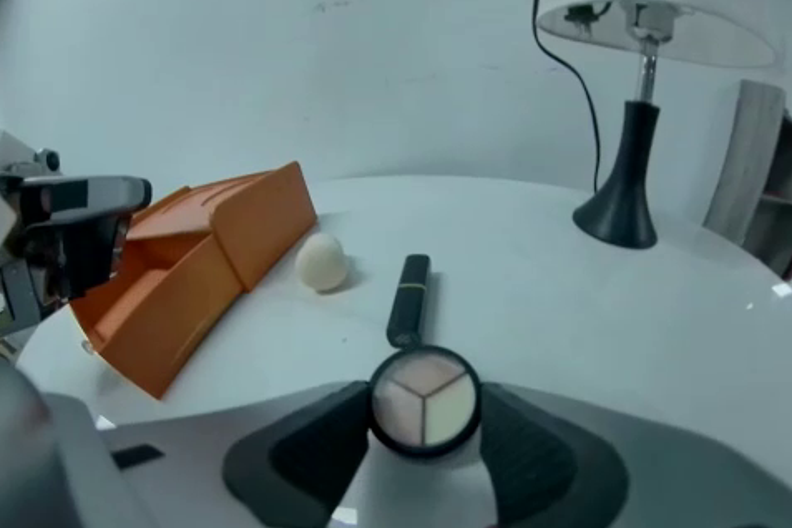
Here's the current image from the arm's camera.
Please work out how wide the sponge is. (in cm) Answer in a sentence.

For the sponge, the width is 4.3 cm.

Report the depth value at the sponge. (in cm) Answer in a sentence.

The photo places the sponge at a depth of 18.6 cm.

Depth estimate for the round compact, please. (in cm) Answer in a sentence.

The distance from the camera to the round compact is 9.7 cm.

